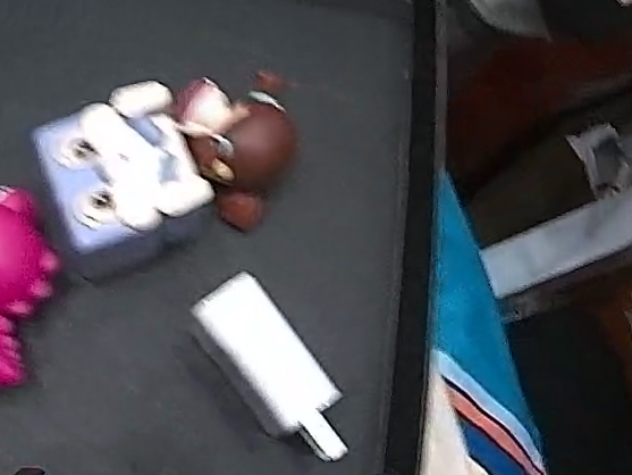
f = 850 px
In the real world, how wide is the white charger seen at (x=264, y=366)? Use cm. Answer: 2.6 cm.
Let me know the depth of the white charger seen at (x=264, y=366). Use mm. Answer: 259 mm.
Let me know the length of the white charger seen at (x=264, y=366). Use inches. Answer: 2.6 in.
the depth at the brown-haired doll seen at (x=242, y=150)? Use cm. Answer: 28.3 cm.
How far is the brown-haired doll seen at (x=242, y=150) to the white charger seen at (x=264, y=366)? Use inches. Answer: 2.9 in.
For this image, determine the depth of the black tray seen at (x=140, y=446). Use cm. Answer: 28.4 cm.
